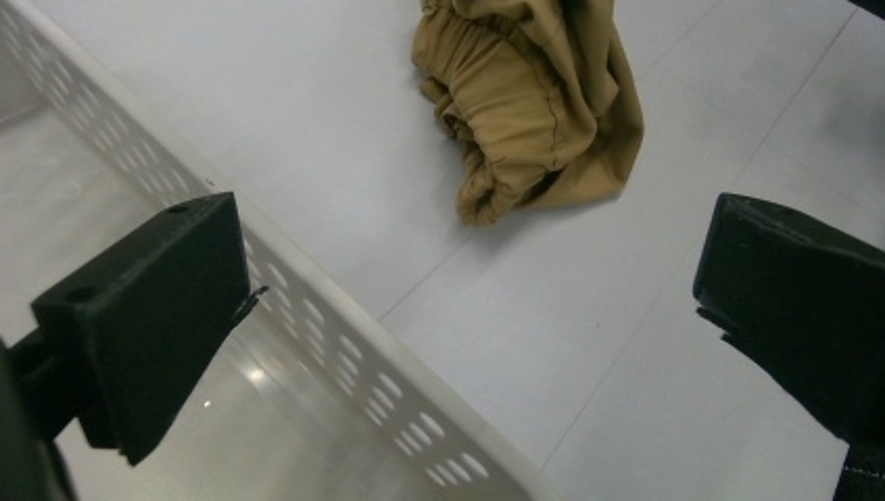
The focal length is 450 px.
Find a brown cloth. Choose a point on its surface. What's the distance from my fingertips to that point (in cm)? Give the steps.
Where the fingertips would meet: at (462, 231), depth: about 10.8 cm
Brown cloth: at (529, 88), depth: about 20.4 cm
Forward = object depth - fingertip depth = 20.4 - 10.8 = 9.6 cm
Right of the fingertips: about 3.4 cm
Down from the fingertips: about -6.8 cm
Straight-line distance = sqrt(forward^2 + right^2 + down^2) = sqrt(9.6^2 + 3.4^2 + (-6.8)^2) = 12.2 cm
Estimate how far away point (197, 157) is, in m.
0.129
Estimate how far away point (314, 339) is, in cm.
15.2
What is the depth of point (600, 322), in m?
0.222
